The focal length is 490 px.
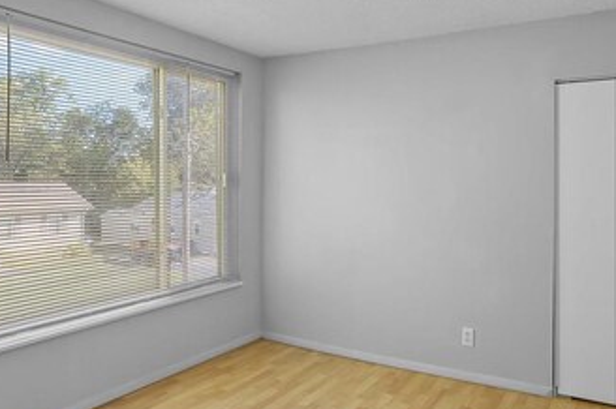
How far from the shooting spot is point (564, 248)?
10.3 ft

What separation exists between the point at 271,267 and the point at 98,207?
1660 millimetres

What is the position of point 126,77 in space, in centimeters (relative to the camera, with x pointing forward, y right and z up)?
(343, -120, 87)

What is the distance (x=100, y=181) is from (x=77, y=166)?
18cm

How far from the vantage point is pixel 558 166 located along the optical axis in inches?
124

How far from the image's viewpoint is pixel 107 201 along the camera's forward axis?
3.35m

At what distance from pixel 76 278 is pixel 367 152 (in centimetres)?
222

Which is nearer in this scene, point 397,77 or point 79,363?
point 79,363

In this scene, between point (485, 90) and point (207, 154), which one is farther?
point (207, 154)

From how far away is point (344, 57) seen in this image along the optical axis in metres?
4.02

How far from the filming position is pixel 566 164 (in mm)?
3107

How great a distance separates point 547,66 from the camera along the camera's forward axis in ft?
10.3

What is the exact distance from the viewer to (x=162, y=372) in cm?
365

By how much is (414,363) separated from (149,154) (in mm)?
2485

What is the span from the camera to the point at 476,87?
11.2 feet

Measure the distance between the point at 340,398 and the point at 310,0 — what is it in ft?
8.34

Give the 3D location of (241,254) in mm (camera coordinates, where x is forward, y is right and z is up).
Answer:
(4360, -542, -418)

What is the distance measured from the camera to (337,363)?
3.93 metres

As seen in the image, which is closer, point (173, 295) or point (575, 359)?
point (575, 359)

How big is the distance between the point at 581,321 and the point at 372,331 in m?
1.55

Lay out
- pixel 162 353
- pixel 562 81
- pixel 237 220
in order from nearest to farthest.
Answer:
pixel 562 81 < pixel 162 353 < pixel 237 220

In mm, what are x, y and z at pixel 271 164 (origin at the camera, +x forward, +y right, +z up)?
(4489, -301, 376)

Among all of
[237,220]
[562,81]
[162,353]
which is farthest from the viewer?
[237,220]
